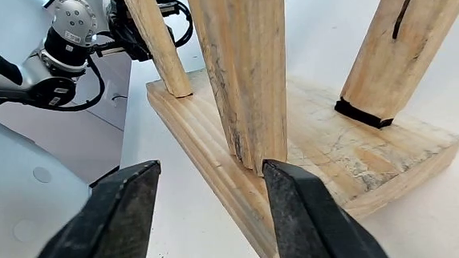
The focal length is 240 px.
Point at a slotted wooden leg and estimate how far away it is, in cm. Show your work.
Pixel: (419, 6)
Endpoints: (371, 24), (436, 51)
Size in pixels = √((436 − 371)² + (51 − 24)²) = 70 px
Actual size ≈ 3.6 cm
Depth = focal length × actual size ÷ size in pixels = 240 × 3.6 ÷ 70 = 12.3 cm
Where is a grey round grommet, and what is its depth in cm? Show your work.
Pixel: (40, 173)
Endpoints: (35, 168), (49, 182)
Size in pixels = √((49 − 35)² + (182 − 168)²) = 20 px
Actual size ≈ 2.5 cm
Depth = focal length × actual size ÷ size in pixels = 240 × 2.5 ÷ 20 = 30.0 cm
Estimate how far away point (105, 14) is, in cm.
33.8
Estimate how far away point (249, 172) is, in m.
0.147
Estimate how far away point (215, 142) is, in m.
0.183
